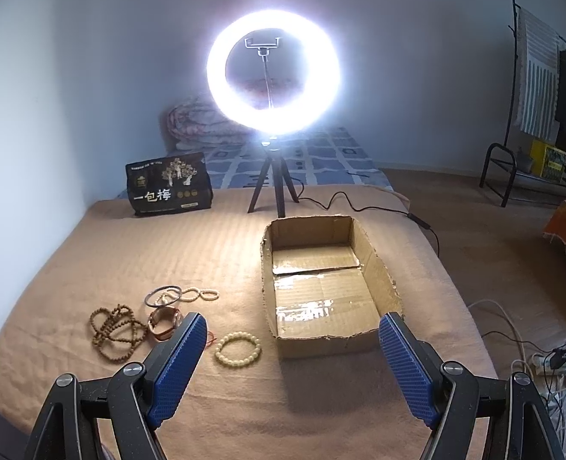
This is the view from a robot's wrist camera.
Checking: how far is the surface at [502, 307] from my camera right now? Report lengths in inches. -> 26.9
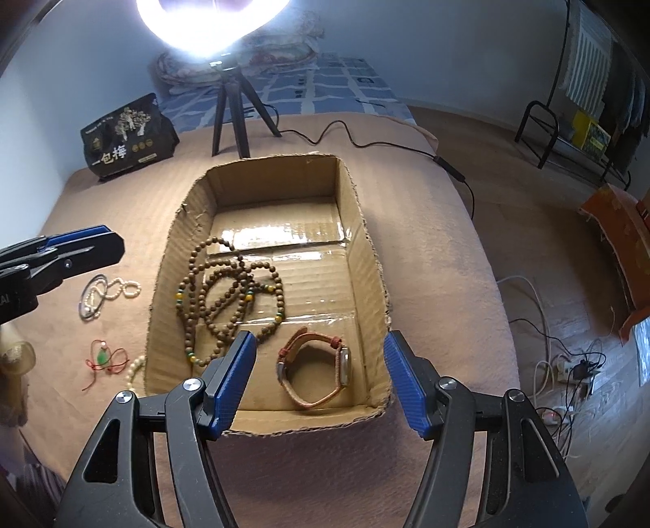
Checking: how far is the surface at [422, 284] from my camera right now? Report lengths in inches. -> 9.5
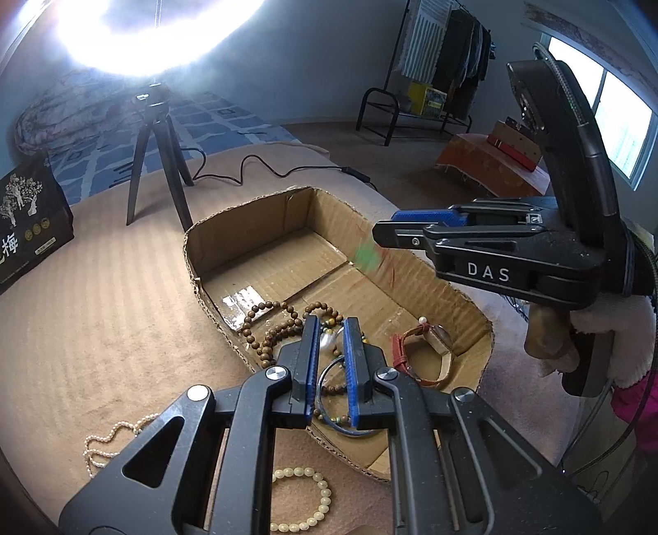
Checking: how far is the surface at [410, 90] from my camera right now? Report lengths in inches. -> 64.0
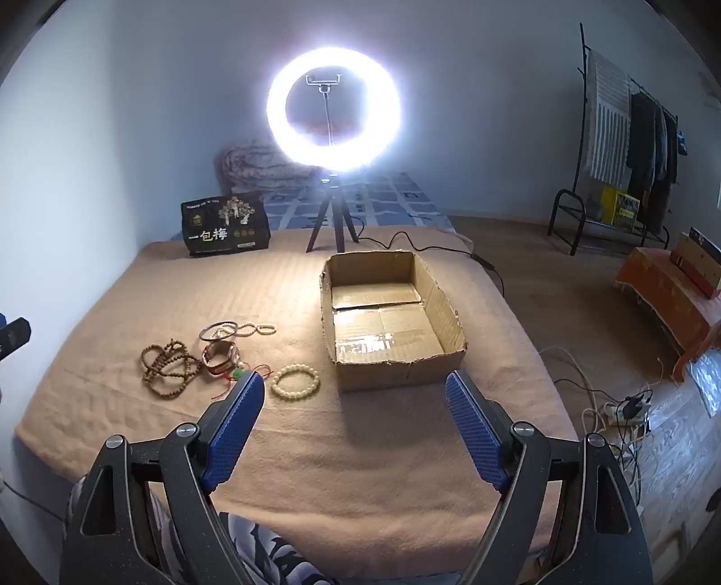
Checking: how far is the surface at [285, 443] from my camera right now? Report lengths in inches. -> 10.9
